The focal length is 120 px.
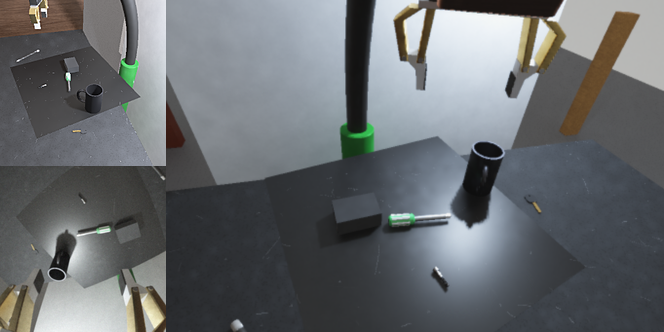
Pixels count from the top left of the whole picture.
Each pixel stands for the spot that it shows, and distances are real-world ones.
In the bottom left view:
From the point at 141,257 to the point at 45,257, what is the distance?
41.3 cm

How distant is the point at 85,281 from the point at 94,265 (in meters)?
0.11

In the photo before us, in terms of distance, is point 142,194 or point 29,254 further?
point 29,254

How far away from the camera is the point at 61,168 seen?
0.31 meters

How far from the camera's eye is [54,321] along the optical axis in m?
0.73

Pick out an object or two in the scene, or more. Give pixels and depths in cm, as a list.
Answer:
- bolt (82, 199): 35.6 cm
- block (127, 231): 37.9 cm
- screwdriver (97, 230): 40.0 cm
- mug (60, 265): 40.7 cm
- key (34, 250): 48.3 cm

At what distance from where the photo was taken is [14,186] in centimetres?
34.2

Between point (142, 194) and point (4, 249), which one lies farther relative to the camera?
point (4, 249)

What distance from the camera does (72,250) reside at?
0.47 meters

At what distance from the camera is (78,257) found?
0.49m

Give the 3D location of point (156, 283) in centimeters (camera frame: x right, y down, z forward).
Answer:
(46.9, 22.7, 65.8)

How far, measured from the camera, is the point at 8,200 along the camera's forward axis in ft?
1.22

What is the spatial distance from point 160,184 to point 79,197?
0.911 ft

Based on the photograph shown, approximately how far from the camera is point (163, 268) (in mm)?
718

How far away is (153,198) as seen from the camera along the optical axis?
1.103 feet

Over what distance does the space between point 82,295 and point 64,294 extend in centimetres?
15.7

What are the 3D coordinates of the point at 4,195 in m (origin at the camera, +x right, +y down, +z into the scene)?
(-0.297, -0.202, 0.357)
